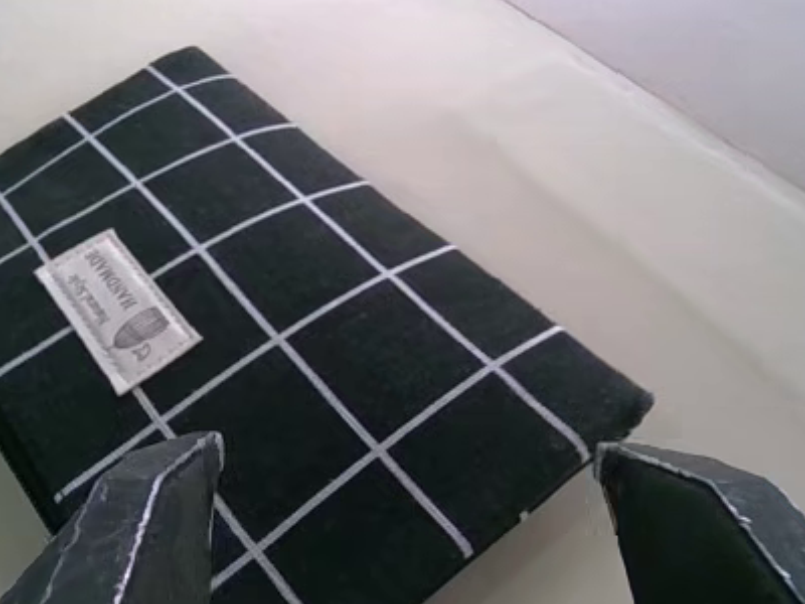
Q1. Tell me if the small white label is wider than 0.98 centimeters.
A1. Yes

